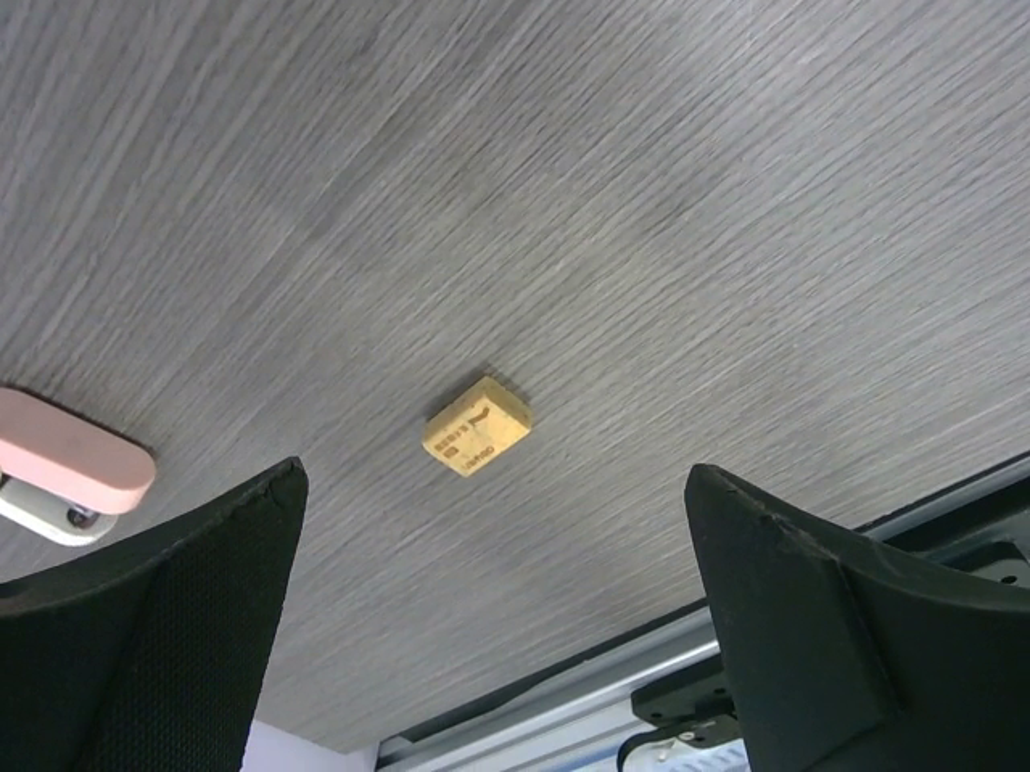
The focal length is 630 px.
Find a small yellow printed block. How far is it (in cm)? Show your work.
Pixel: (488, 418)
Edges: (438, 459), (515, 397)
Size in the image = sqrt((515 - 438)^2 + (459 - 397)^2) = 99 px
Real size ≈ 3.4 cm
Depth = focal length * real size / size in the image = 630 * 3.4 / 99 = 21.6 cm
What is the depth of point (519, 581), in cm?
28.4
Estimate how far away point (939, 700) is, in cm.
6.4
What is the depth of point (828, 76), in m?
0.152
